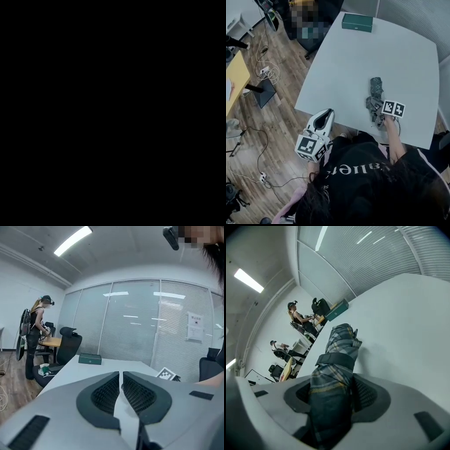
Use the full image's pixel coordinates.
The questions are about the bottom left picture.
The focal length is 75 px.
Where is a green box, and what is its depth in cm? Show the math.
Location: (89, 358)
Edges: (78, 357), (101, 360)
Size in pixels = √((101 − 78)² + (360 − 357)²) = 23 px
Real size ≈ 23.6 cm
Depth = focal length × real size / size in pixels = 75 × 23.6 / 23 = 77.0 cm
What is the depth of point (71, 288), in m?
2.165
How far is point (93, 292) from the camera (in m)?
1.778
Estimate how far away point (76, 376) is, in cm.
45.8
